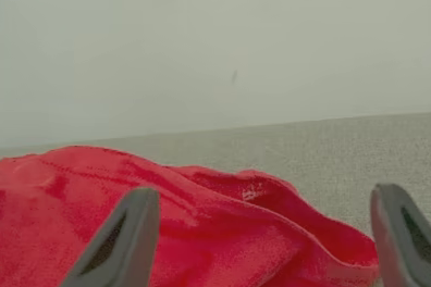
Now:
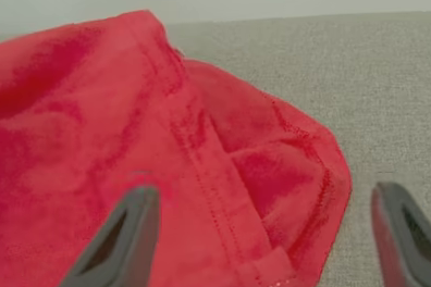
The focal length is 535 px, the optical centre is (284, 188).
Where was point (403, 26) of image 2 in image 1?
[406, 132]
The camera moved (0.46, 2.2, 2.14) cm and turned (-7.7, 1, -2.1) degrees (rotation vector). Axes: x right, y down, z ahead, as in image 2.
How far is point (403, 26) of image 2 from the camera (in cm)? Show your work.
In image 1: (406, 132)
Lens distortion: small
Corrected for the turn = (406, 132) rotated by (7.7, -1, 2.1) degrees = (402, 63)
Shift in y = 63 - 26 = 37 px
Pixels from centre = 63 - 188 = -125 px
Depth = (focal length * move down - pixels from centre * move ahead) / shift = (535 * 2.2 - (-125) * 2.14) / 37 = (1177 - (-267.5)) / 37 = 1444.5 / 37 = 39.0 cm
